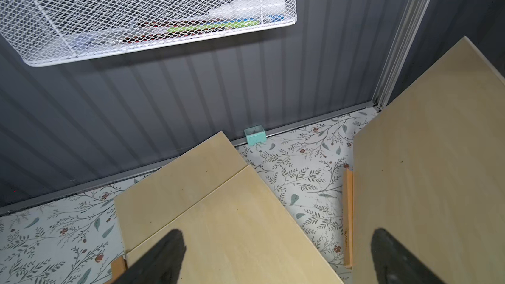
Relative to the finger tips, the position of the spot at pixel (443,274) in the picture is lower.
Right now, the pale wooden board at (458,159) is 285 mm from the gripper tips.
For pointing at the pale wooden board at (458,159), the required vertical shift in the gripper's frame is down.
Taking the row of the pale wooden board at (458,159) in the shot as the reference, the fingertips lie below it.
